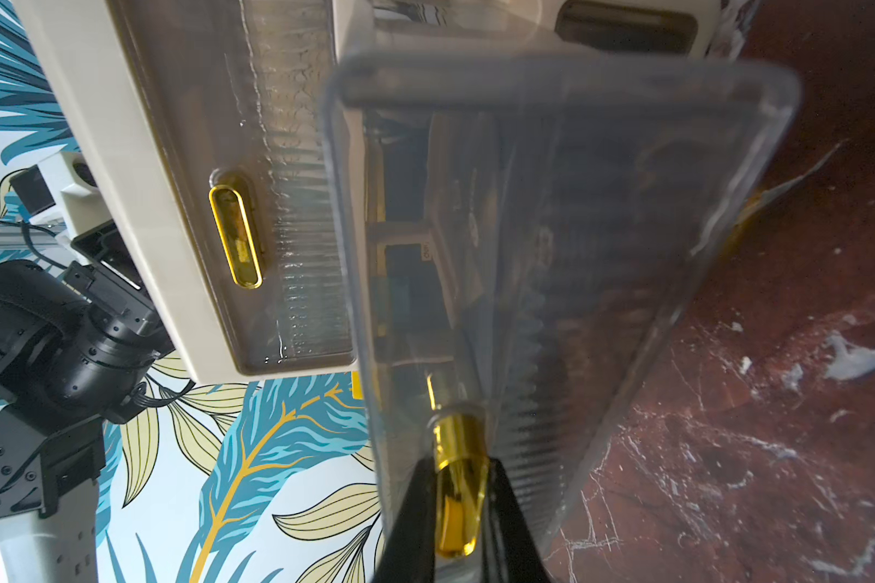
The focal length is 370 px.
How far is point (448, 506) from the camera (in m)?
0.086
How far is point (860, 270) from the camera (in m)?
0.120
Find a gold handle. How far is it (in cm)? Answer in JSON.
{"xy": [230, 198], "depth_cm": 15.2}
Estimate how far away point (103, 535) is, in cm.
60.1
